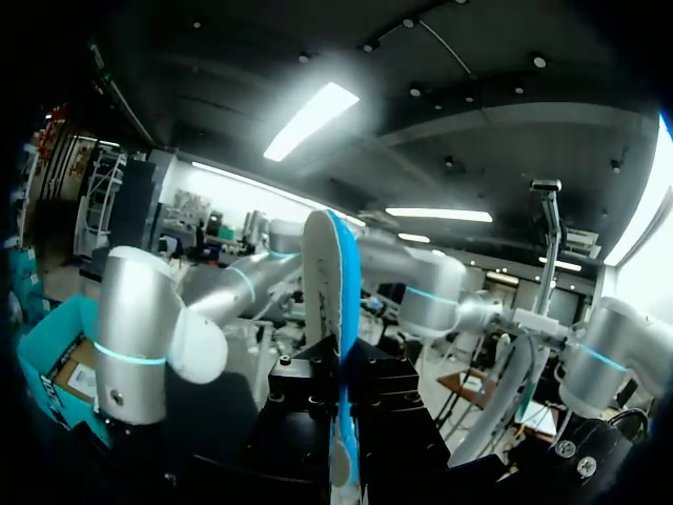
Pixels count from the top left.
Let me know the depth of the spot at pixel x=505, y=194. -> 277.0 cm.
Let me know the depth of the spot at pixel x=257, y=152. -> 423.9 cm.
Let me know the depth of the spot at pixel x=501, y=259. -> 443.1 cm.
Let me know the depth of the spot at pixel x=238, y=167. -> 418.8 cm.
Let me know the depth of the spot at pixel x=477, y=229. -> 431.6 cm.
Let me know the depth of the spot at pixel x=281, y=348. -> 224.2 cm.
